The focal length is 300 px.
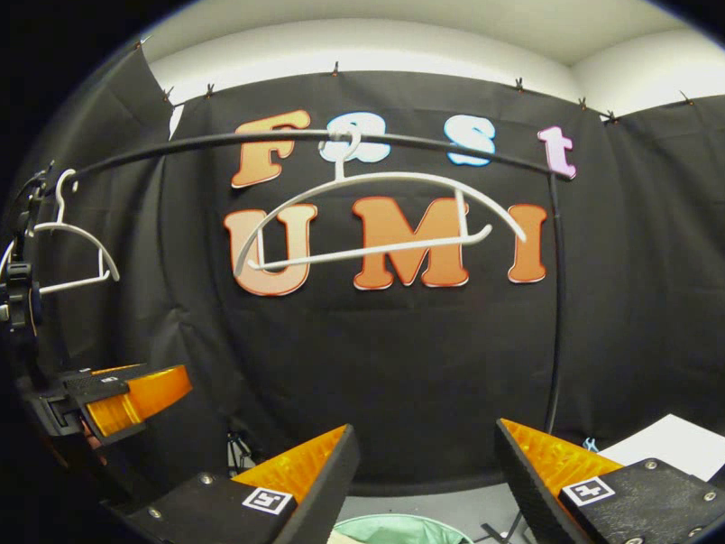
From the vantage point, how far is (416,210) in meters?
0.90

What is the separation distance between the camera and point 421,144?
37.9 centimetres

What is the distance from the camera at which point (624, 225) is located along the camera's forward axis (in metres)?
0.91

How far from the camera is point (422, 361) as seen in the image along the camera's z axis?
86.9 cm

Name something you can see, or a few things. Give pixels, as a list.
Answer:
- white sheet (680, 448)

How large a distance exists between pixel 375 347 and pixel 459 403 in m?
0.38

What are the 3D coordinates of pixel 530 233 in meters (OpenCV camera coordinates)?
(0.587, -0.168, 0.889)

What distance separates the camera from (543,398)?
0.85 m

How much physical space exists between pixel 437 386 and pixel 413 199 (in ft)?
2.32

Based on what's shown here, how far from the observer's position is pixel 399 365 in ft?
2.87

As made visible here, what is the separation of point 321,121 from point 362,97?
186 millimetres

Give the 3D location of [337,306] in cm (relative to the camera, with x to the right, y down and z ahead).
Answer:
(-7.8, 11.8, 88.2)

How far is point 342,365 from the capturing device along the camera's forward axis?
0.89 m

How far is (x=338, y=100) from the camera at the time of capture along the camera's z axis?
35.56 inches

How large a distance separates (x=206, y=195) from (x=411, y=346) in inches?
35.57
